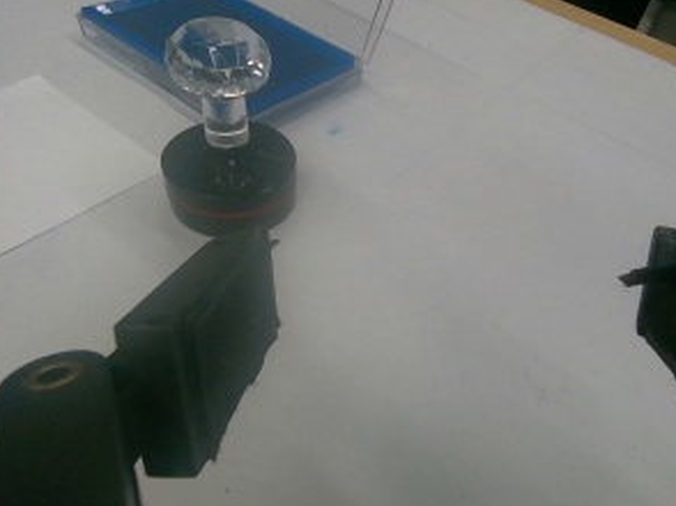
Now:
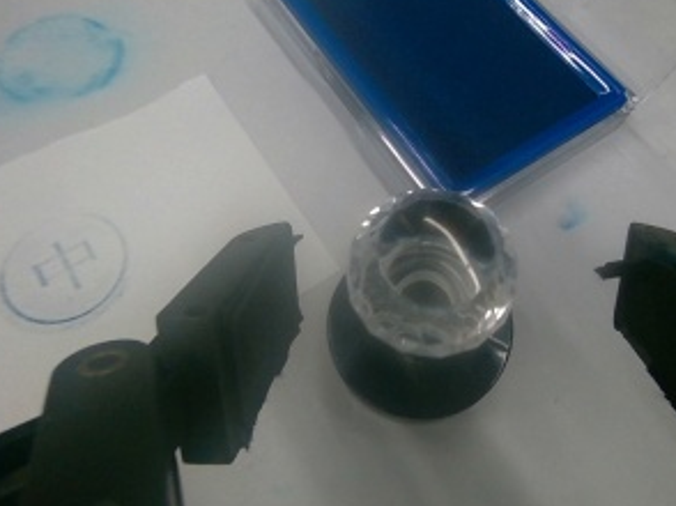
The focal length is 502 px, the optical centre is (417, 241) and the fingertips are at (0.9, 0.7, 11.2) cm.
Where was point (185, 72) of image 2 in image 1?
[20, 75]
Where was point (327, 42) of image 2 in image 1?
[145, 47]
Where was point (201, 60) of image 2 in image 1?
[34, 69]
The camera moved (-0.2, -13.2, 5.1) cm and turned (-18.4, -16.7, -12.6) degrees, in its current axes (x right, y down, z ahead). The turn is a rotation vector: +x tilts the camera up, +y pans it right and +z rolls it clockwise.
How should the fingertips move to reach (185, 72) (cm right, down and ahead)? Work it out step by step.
Match in image 1: (20, 75)
Lens distortion: small
With the camera's turn undone = (20, 75) rotated by (18.4, 16.7, 12.6) degrees = (229, -158)
Parallax in y = -158 - 72 = -230 px
Pixels from centre = -158 - 241 = -399 px
Depth = (focal length * move down - pixels from centre * move ahead) / parallax = (502 * (-13.2) - (-399) * 5.1) / (-230) = (-6626.4 - (-2034.9)) / (-230) = -4591.5 / (-230) = 20.0 cm
Right of the camera = (x - centre x) * depth / focal length = (185 - 417) * 20.0 / 502 = -9.2 cm
Down from the camera = (y - centre y) * depth / focal length = (72 - 241) * 20.0 / 502 = -6.7 cm
Offset = (right, down, depth) - fingertips = (-9.2, -6.7, 20.0) - (0.9, 0.7, 11.2) = (-10.1, -7.4, 8.8) cm
Between the fingers? no
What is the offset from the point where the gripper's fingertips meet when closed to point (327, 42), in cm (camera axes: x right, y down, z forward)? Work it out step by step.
Match in image 1: (145, 47)
Lens distortion: small
With the camera's turn undone = (145, 47) rotated by (18.4, 16.7, 12.6) degrees = (346, -186)
Parallax in y = -186 - 42 = -228 px
Pixels from centre = -186 - 241 = -427 px
Depth = (focal length * move down - pixels from centre * move ahead) / parallax = (502 * (-13.2) - (-427) * 5.1) / (-228) = (-6626.4 - (-2177.7)) / (-228) = -4448.7 / (-228) = 19.5 cm
Right of the camera = (x - centre x) * depth / focal length = (327 - 417) * 19.5 / 502 = -3.5 cm
Down from the camera = (y - centre y) * depth / focal length = (42 - 241) * 19.5 / 502 = -7.7 cm
Offset = (right, down, depth) - fingertips = (-3.5, -7.7, 19.5) - (0.9, 0.7, 11.2) = (-4.4, -8.4, 8.3) cm
Between the fingers? no
